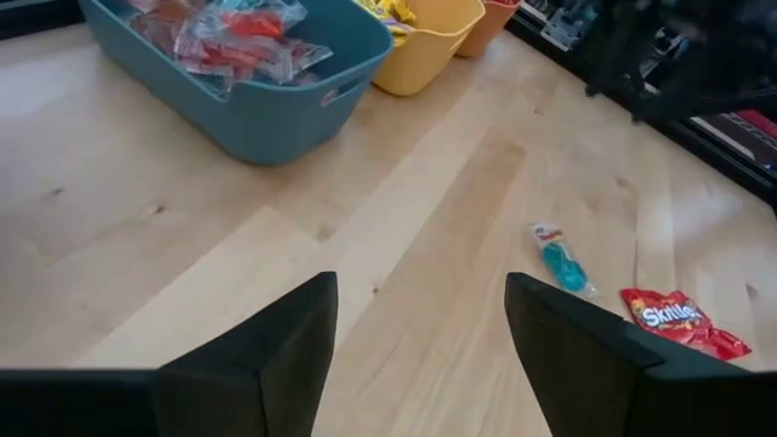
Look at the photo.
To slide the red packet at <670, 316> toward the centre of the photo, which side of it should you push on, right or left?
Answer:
Right.
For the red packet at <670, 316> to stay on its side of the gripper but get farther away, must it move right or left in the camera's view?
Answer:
Right.
